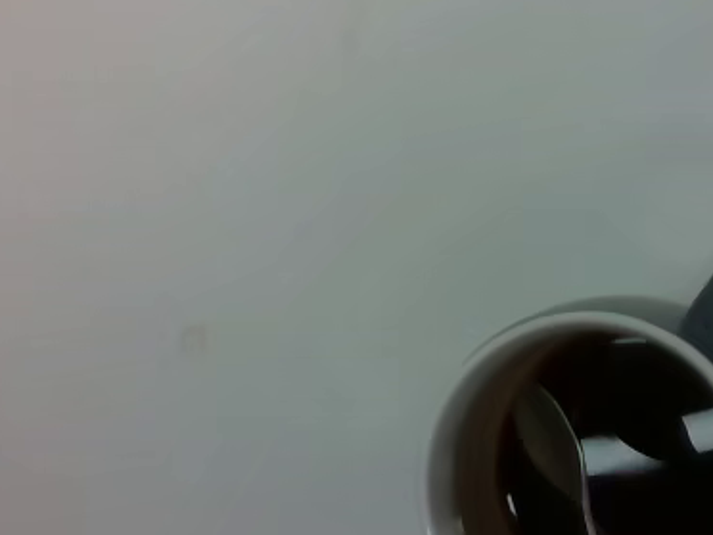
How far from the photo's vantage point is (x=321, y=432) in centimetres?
37.8

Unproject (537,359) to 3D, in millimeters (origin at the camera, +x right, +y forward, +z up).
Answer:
(48, 310, -25)

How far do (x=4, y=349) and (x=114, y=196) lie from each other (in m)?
0.071

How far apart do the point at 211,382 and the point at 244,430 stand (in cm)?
2.0

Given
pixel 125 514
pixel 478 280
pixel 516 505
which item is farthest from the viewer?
pixel 125 514

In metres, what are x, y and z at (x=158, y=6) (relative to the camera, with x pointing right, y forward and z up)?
(-0.069, 0.415, 0.091)

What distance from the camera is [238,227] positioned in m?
0.396

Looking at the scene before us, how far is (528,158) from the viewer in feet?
1.174

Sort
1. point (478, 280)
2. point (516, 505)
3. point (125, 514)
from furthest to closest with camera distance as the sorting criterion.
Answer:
1. point (125, 514)
2. point (478, 280)
3. point (516, 505)

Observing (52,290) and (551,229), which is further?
(52,290)

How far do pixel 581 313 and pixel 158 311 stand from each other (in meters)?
0.187

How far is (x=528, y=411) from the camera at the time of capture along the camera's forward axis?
33.1 centimetres

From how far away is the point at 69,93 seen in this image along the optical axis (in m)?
0.427

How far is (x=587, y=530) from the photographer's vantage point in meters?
0.317

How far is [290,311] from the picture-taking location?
1.266 feet

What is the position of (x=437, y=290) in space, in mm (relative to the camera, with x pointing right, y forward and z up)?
(26, 366, -7)

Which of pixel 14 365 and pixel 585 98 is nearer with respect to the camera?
pixel 585 98

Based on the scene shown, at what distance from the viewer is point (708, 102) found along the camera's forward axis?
0.338 m

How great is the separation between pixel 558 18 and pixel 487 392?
0.128 meters

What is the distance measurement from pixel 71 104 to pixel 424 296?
153 mm

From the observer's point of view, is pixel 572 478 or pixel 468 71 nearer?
pixel 572 478

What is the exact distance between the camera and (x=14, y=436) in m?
0.426

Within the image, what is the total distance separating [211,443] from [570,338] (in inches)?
5.83
